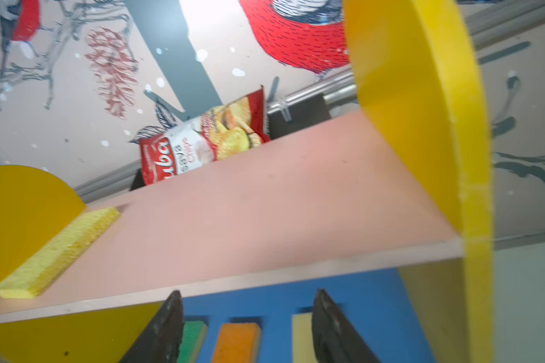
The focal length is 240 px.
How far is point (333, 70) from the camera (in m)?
0.424
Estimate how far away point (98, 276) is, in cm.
22.2
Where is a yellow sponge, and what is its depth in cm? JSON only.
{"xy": [47, 264], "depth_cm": 26.0}
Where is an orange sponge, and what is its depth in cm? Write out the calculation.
Position in the image: (236, 350)
Edges: (215, 347), (256, 355)
Apparent size = sqrt((256 - 215)**2 + (355 - 347)**2) = 42 px
Physical size ~ 6.8 cm
Depth = focal length * physical size / apparent size = 240 * 6.8 / 42 = 38.9 cm
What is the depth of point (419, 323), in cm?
30.9
